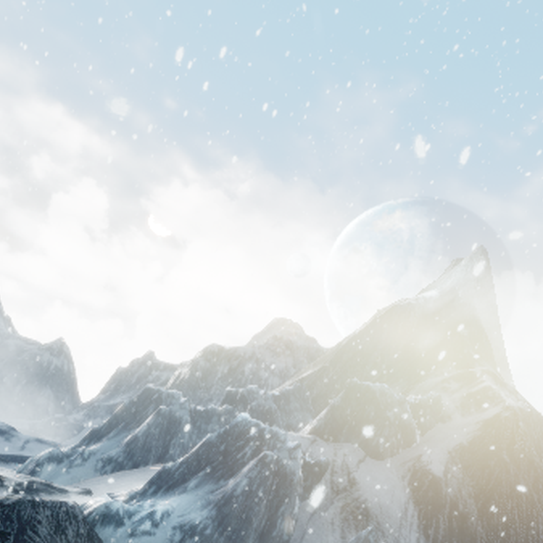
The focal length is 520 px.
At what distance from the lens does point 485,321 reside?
5151 cm

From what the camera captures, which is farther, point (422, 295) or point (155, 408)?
point (422, 295)

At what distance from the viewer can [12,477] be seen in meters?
25.0

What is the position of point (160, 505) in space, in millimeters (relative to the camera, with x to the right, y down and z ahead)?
(-4291, 9586, 20860)

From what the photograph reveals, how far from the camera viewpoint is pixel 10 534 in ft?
49.1

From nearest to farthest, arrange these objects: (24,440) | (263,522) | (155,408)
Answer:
(263,522) < (155,408) < (24,440)

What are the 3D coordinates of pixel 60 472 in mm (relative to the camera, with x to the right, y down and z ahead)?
(-11729, 11878, 30886)

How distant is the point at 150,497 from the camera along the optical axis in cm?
2227

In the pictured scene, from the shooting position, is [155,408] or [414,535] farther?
[155,408]

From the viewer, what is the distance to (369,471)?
2548cm

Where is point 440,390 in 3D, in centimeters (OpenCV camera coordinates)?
(1247, 898, 3542)

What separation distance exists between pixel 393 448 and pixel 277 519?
29.9 feet

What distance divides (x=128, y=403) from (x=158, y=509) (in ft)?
61.6

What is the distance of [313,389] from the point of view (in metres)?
45.9

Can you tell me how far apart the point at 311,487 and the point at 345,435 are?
514 cm

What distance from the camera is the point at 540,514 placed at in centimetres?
2188

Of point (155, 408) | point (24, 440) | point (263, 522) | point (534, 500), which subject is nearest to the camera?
point (263, 522)

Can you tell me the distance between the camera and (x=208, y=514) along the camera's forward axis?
66.7 ft

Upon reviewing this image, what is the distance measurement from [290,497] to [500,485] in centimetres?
1058

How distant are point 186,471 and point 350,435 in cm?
989

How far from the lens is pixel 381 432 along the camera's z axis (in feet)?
91.7

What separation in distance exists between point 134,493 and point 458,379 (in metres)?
24.3

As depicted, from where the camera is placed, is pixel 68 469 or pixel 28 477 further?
pixel 68 469
